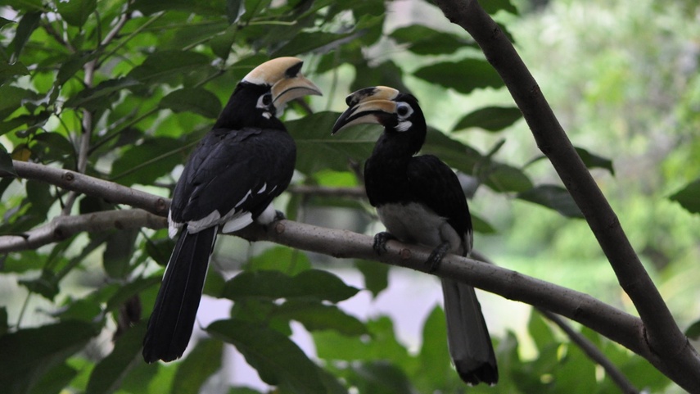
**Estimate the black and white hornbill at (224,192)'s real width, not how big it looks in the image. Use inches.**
7 in.

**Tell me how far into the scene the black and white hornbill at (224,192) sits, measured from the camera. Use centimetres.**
192 cm.

